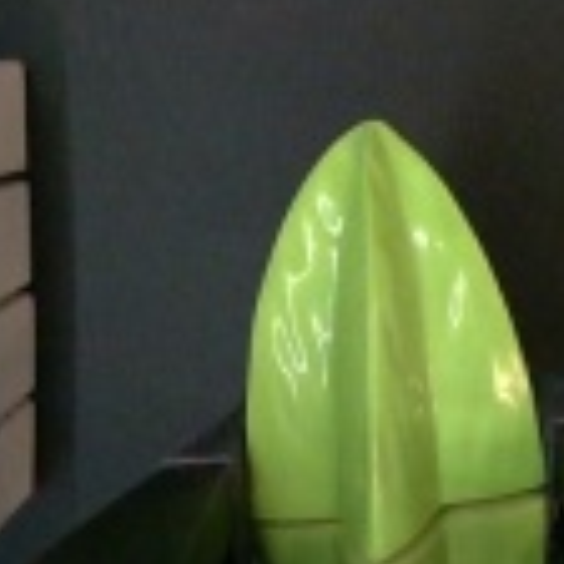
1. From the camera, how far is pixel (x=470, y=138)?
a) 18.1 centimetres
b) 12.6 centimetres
a)
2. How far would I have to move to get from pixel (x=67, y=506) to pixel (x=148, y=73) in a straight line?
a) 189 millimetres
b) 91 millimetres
b)
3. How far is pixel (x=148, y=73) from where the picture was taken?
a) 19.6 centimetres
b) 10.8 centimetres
a)
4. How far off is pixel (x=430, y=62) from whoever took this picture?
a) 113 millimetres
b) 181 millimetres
b)
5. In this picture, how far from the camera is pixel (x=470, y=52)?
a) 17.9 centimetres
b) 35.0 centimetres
a)
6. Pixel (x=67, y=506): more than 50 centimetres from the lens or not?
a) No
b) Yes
a)
